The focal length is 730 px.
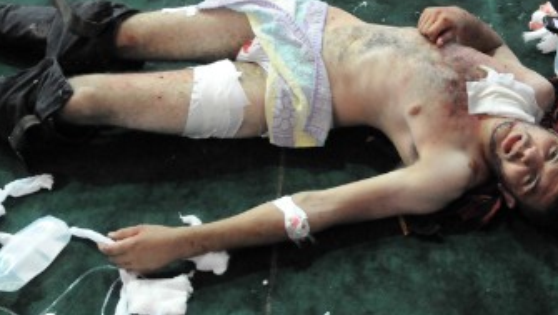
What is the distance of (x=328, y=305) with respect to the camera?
207 centimetres

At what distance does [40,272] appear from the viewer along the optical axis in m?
2.14

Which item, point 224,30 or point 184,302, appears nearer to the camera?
point 184,302

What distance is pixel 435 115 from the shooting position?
216cm

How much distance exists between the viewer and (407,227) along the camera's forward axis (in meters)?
2.23

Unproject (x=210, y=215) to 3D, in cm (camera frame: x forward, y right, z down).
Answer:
(228, -21, 18)

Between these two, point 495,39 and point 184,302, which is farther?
point 495,39

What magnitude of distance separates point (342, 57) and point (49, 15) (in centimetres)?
107

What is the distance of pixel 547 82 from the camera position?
231cm

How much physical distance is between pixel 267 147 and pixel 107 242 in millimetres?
621

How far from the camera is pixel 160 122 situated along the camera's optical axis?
2.32m

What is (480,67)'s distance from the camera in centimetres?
226

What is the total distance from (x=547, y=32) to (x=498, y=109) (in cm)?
78

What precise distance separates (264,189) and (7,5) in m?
1.19

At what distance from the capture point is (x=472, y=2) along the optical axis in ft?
9.83

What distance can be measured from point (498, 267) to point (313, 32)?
0.93 m

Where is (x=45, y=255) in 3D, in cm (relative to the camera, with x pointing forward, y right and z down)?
(216, -67, 28)

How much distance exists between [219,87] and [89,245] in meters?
0.61

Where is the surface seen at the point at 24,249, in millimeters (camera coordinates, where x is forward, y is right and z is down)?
(2158, -725, 260)

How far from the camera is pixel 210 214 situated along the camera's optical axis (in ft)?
7.49
